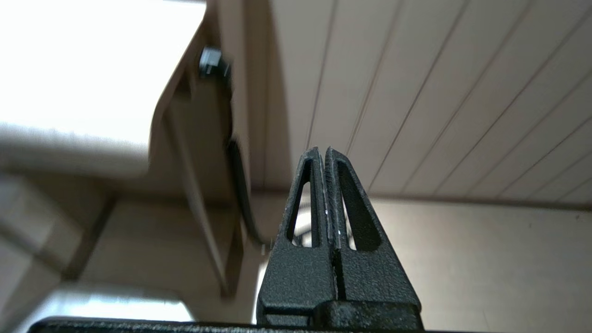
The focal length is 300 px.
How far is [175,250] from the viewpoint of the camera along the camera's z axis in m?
1.029

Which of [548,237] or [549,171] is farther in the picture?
[548,237]

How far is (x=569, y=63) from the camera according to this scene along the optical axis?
657mm

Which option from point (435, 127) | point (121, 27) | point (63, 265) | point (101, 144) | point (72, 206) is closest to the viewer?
point (101, 144)

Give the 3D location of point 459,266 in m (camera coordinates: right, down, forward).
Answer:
(0.561, 0.346, 1.016)

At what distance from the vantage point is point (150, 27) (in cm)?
31.4

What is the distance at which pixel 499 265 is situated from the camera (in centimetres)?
102.9

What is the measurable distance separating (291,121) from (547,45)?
0.594 metres

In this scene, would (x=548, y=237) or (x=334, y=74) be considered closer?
(x=334, y=74)

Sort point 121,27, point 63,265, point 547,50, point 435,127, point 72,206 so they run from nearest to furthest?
1. point 121,27
2. point 547,50
3. point 435,127
4. point 63,265
5. point 72,206

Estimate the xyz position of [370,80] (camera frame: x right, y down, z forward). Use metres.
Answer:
(0.173, -0.201, 0.701)

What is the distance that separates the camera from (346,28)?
0.596 m

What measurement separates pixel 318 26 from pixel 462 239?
0.919 m

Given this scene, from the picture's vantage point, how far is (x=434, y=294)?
955 millimetres

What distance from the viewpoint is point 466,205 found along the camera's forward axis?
1.154 metres

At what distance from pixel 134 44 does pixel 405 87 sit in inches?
23.70

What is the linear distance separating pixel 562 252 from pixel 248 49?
4.270ft

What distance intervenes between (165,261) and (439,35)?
102.8cm

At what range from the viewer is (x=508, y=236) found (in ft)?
3.600

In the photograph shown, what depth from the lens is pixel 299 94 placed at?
0.733m

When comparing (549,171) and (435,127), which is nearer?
(435,127)

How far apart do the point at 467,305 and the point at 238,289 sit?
2.433ft

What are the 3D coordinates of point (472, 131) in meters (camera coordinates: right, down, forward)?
(0.500, -0.098, 0.840)
